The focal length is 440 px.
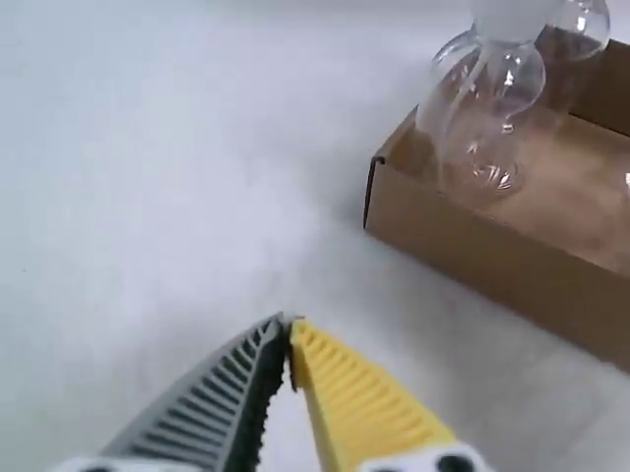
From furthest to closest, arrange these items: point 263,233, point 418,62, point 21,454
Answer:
point 418,62 > point 263,233 > point 21,454

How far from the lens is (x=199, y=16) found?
0.375m

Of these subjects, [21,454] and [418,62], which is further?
[418,62]

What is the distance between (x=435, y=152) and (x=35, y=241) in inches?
9.07

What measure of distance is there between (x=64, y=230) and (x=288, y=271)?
5.30 inches

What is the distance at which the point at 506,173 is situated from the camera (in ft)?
0.895

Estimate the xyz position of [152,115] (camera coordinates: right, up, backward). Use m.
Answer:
(-0.115, 0.087, -0.314)

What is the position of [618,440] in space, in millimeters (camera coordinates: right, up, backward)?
(133, -88, -194)

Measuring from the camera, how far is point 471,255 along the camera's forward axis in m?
0.220

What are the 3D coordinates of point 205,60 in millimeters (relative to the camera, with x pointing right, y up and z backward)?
(-86, 139, -347)

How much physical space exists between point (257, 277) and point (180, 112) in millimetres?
148

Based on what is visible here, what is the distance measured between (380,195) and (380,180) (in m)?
0.010

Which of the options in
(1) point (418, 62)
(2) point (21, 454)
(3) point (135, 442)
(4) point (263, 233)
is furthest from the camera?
(1) point (418, 62)

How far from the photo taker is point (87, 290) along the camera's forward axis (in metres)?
0.238

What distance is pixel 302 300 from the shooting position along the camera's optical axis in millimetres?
233

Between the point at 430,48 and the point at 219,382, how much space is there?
1.099ft

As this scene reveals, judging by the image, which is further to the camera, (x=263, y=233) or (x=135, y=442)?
(x=263, y=233)

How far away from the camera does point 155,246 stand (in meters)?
0.253

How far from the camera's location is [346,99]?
32.5 centimetres

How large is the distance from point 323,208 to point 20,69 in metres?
0.269

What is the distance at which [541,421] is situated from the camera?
200mm

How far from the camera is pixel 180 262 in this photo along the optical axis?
24.7 centimetres

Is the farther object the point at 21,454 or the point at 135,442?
the point at 21,454
